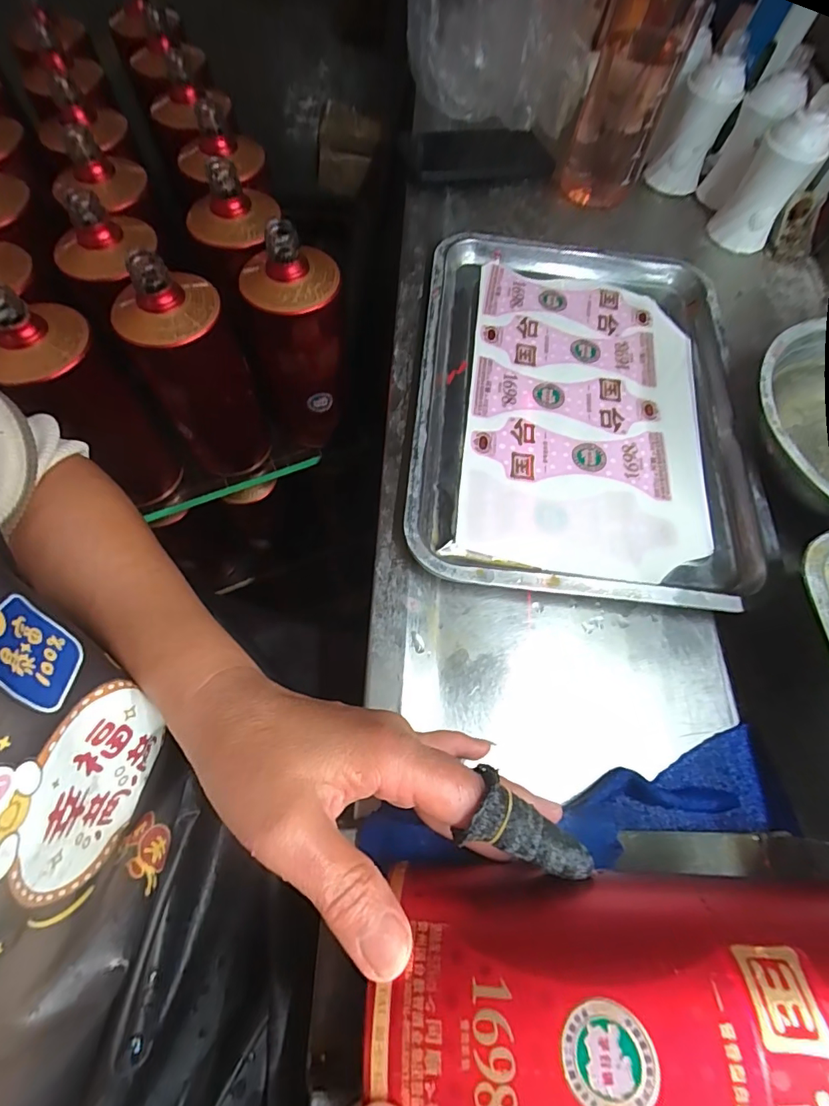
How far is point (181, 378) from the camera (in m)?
0.41
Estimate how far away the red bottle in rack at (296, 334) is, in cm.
44.2
